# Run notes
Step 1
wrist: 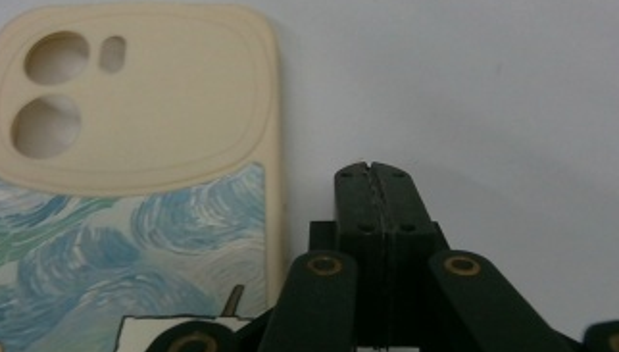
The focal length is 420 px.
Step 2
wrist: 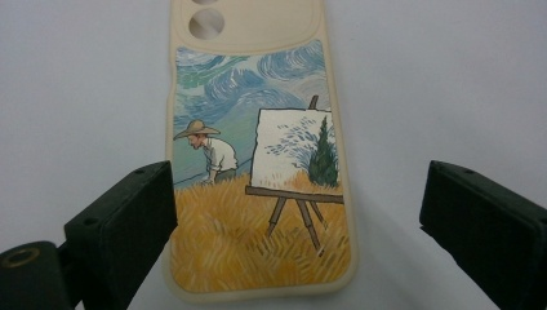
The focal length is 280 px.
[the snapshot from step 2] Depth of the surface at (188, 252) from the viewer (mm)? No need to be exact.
115 millimeters
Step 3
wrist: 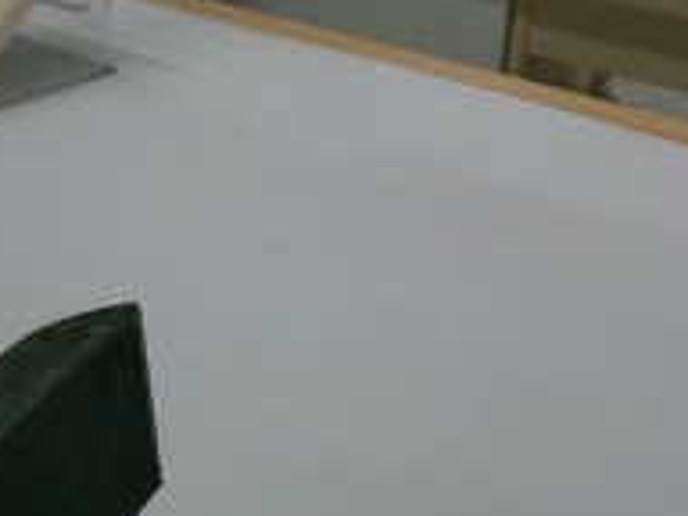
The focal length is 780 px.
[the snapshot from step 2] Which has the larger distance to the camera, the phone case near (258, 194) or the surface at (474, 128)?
The surface at (474, 128)
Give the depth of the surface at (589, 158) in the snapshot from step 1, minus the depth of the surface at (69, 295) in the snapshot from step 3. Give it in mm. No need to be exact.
-152 millimeters
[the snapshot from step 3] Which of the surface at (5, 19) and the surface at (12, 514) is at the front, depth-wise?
The surface at (12, 514)
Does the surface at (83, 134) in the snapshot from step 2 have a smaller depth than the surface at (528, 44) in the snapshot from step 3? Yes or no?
Yes
